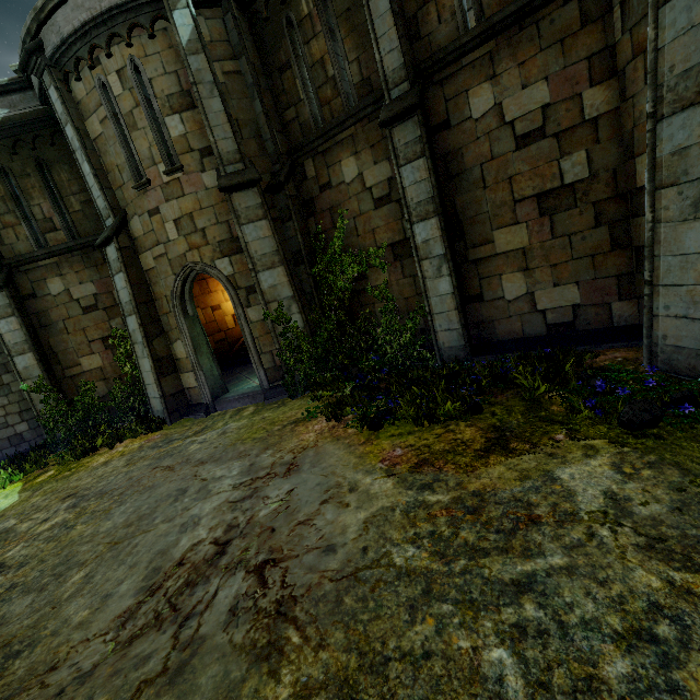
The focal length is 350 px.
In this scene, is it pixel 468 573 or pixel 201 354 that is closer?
pixel 468 573

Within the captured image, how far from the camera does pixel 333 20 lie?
746 centimetres

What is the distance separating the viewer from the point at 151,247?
948cm

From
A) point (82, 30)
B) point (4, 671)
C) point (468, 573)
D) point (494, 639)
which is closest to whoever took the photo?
point (494, 639)

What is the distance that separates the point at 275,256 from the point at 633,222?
7.11 metres

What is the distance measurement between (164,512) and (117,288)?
7.30 m

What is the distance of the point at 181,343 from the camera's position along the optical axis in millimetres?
9953

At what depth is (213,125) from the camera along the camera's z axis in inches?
328

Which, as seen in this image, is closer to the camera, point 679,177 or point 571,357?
point 679,177

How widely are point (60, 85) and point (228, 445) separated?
10.0 m

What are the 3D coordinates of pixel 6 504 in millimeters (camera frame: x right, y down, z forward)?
(-7386, 3323, 7516)

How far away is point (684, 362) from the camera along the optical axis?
178 inches

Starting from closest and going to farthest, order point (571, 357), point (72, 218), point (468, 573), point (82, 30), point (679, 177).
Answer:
point (468, 573)
point (679, 177)
point (571, 357)
point (82, 30)
point (72, 218)

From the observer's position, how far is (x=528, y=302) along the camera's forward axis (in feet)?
22.6

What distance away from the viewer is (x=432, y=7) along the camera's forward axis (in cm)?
650

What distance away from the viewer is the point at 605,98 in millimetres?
5551

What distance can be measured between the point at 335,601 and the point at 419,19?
9.31 m

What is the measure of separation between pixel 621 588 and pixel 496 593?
2.70 ft

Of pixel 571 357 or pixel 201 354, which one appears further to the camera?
pixel 201 354

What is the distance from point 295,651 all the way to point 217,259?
335 inches

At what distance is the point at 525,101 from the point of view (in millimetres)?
6121

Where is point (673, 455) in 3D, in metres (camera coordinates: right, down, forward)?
(3.10, 1.01, 3.36)

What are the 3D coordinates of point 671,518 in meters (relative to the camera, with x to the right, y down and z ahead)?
(2.54, 1.34, 2.77)
